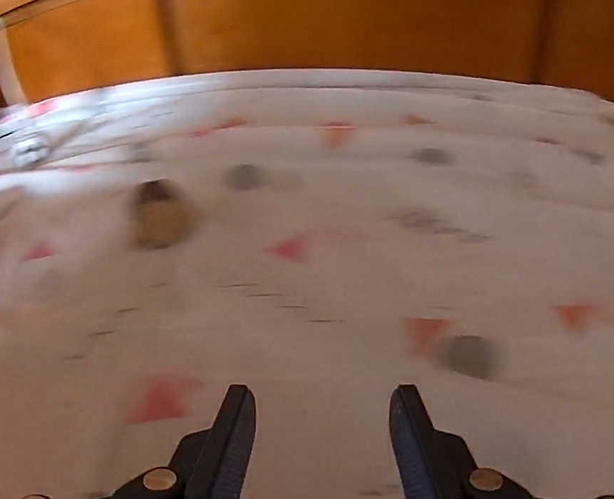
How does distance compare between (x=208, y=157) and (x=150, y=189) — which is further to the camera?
(x=208, y=157)

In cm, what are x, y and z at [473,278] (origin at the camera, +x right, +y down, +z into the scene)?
(9.1, 1.5, 22.6)

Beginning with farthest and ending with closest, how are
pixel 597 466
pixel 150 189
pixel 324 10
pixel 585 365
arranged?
1. pixel 324 10
2. pixel 150 189
3. pixel 585 365
4. pixel 597 466

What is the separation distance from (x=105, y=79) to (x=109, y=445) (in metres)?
0.433

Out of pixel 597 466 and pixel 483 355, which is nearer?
pixel 597 466

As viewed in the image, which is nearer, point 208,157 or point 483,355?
point 483,355

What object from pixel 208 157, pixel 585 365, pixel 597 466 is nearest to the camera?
pixel 597 466

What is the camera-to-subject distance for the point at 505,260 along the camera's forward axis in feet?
0.768

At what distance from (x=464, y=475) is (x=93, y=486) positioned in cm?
14.9

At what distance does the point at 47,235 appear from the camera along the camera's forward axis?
0.280m

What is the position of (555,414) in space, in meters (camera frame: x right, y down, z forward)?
(0.107, 0.069, 0.155)

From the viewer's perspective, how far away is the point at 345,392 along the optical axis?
179mm

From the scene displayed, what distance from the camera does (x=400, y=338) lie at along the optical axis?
0.656ft

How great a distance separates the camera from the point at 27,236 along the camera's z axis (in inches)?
11.03

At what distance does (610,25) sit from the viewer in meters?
0.333

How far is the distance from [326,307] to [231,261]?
0.066 m

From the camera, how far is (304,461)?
0.511 ft

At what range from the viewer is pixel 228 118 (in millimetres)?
393

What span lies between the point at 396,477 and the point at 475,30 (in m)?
0.406

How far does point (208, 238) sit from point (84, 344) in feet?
0.333

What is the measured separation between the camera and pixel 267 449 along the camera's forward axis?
16.0cm

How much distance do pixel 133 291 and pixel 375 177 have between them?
17.8 centimetres

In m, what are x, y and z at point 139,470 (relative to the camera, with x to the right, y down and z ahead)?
(-0.069, 0.089, 0.152)
